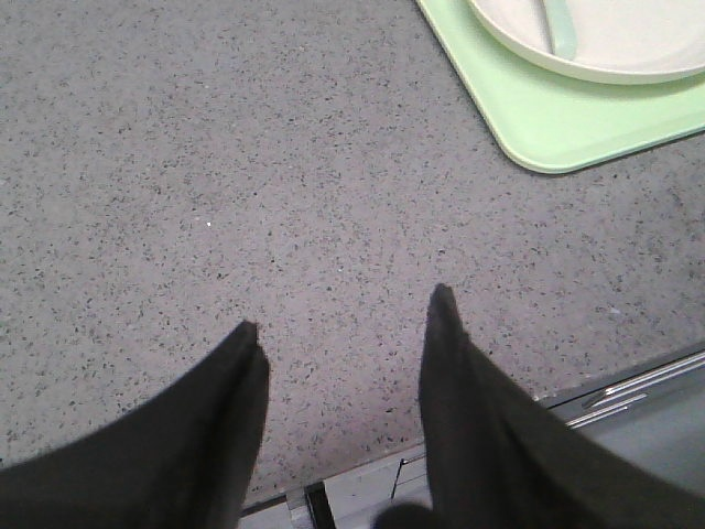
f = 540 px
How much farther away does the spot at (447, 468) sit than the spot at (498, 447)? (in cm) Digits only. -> 2.3
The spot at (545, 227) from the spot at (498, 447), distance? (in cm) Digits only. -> 27.4
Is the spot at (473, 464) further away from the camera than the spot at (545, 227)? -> no
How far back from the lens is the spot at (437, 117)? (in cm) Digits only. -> 38.0
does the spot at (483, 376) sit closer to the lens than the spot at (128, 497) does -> no
